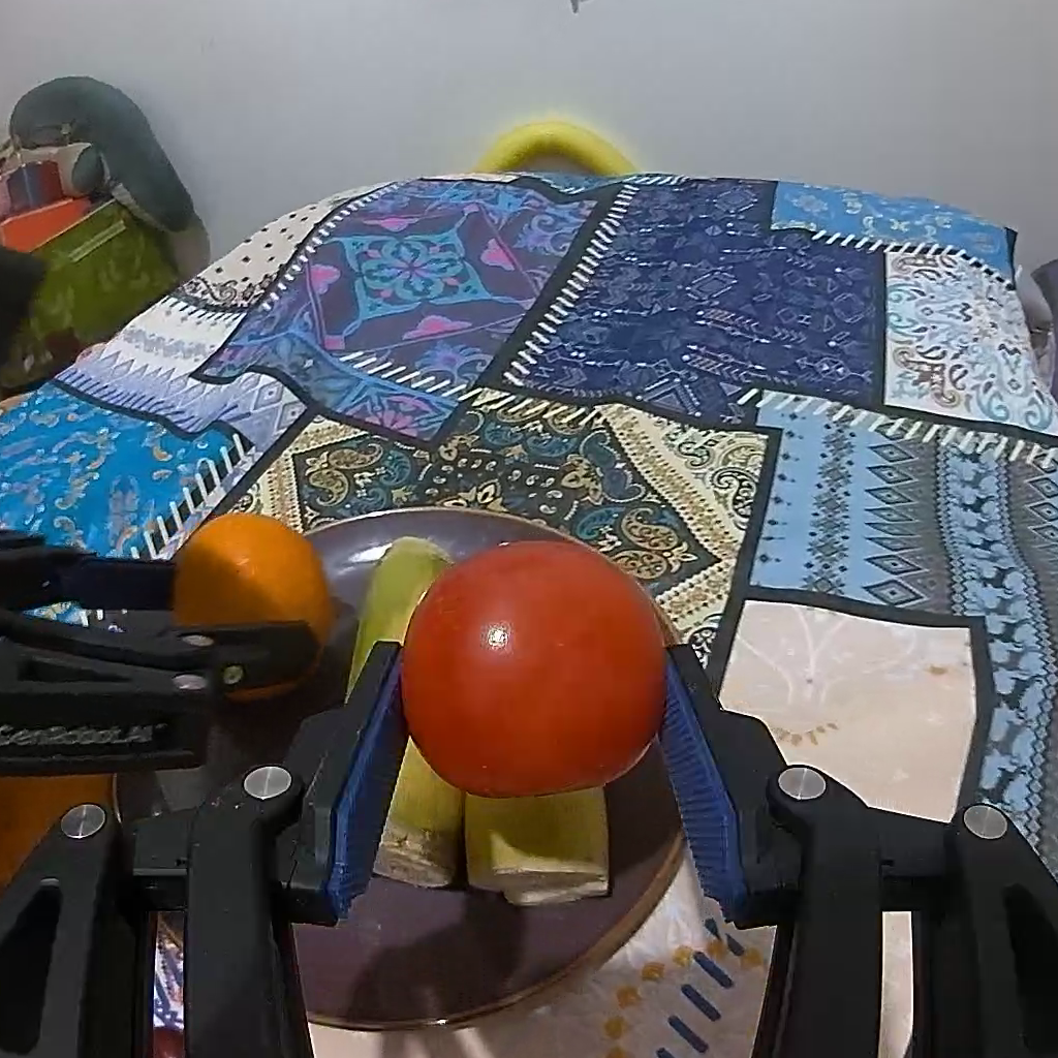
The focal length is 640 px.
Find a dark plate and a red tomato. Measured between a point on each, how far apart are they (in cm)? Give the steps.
Dark plate: at (417, 958), depth ~ 13.5 cm
Red tomato: at (532, 654), depth ~ 9.5 cm
Offset in the image plane ~ 10.0 cm
Depth offset = 13.5 - 9.5 = 4.0 cm
Total distance = sqrt(offset in the image plane**2 + depth offset**2) = sqrt(10.0**2 + 4.0**2) = 10.8 cm
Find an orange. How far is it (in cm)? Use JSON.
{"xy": [245, 565], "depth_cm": 18.5}
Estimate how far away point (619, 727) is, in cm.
9.8
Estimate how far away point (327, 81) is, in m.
1.044
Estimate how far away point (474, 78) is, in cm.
101.0
